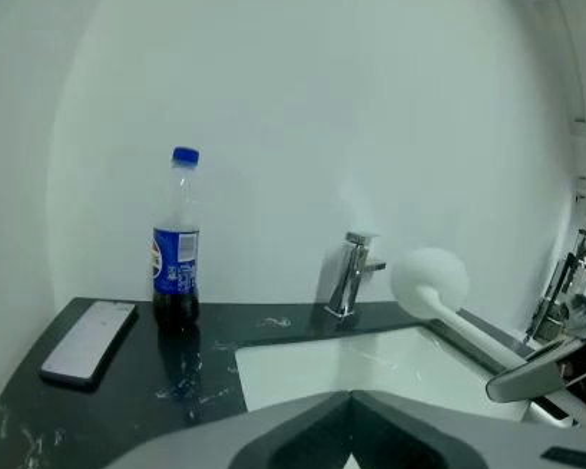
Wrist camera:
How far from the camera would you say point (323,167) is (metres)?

0.438

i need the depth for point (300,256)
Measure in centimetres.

46.6

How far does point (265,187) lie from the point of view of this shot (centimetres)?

41.6

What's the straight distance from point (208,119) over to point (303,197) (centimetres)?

21.6

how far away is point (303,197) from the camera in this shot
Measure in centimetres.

44.1

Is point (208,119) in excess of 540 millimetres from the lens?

no

